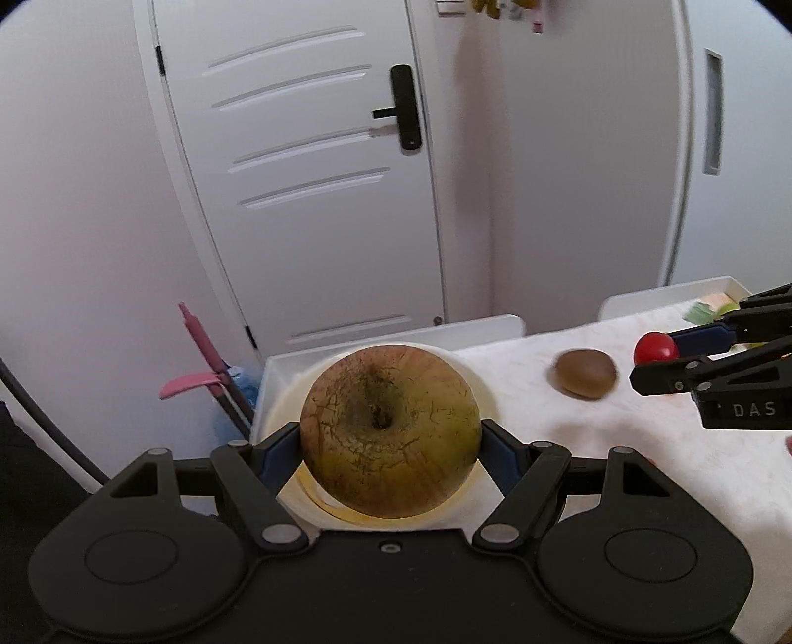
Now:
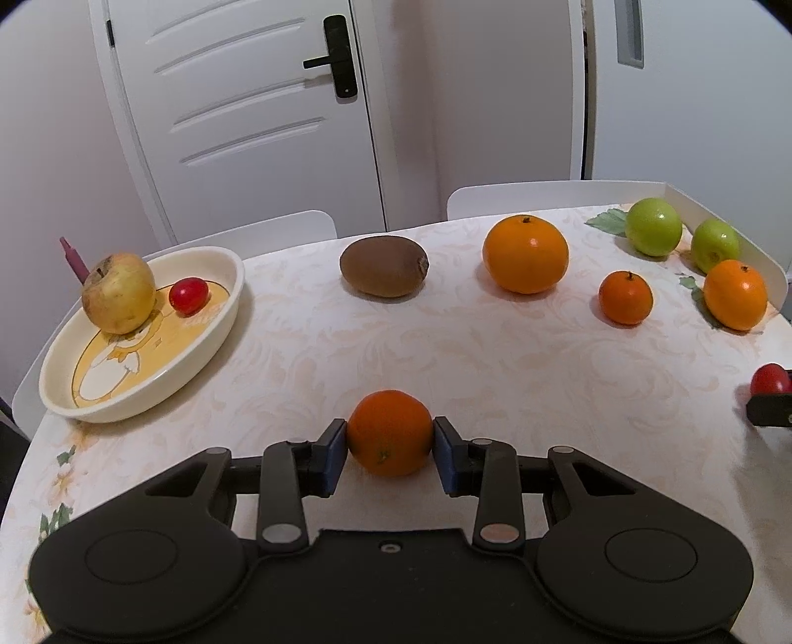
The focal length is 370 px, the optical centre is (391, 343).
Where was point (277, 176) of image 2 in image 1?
[339, 224]
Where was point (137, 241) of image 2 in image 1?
[193, 285]
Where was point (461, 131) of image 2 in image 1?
[531, 196]
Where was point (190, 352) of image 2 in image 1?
hidden
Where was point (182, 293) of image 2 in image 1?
hidden
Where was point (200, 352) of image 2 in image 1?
hidden
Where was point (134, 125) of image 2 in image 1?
[187, 162]
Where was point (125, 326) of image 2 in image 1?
hidden
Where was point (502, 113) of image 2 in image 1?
[589, 197]
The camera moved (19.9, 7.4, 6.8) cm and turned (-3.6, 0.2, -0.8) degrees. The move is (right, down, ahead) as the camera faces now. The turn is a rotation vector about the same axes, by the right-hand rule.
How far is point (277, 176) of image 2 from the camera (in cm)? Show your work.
Same point in image 1: (339, 224)
Lens distortion: too large to triangulate
Depth by eye ≈ 106.2 cm
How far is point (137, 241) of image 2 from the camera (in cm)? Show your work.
Same point in image 1: (193, 285)
Lens distortion: too large to triangulate
Depth by eye ≈ 98.2 cm
